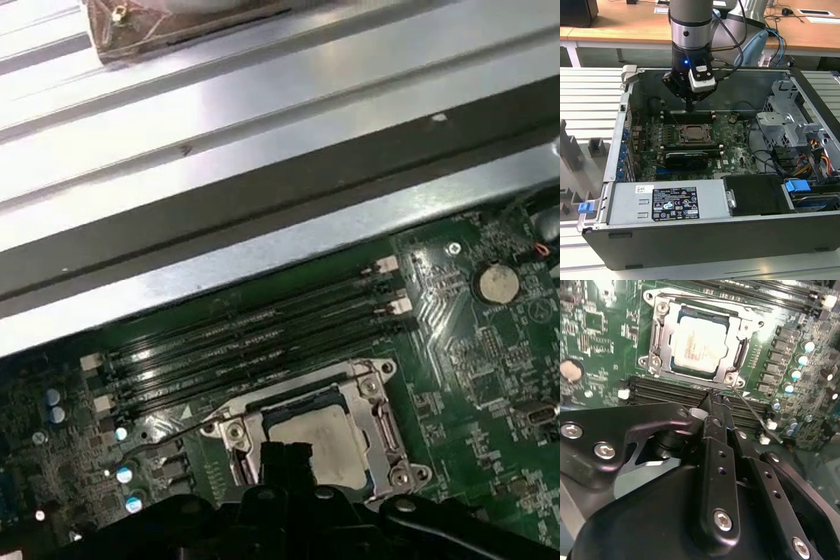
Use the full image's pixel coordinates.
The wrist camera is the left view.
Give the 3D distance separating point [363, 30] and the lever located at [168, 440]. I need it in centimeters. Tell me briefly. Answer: Straight line: 25.1 centimeters.
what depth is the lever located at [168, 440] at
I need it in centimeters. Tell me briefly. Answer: The camera is 22.1 centimeters from the lever located at [168, 440].
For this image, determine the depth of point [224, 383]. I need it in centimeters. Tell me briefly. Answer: The camera is 22.9 centimeters from point [224, 383].
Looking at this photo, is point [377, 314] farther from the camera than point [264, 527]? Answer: yes
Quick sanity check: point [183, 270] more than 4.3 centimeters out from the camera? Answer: yes
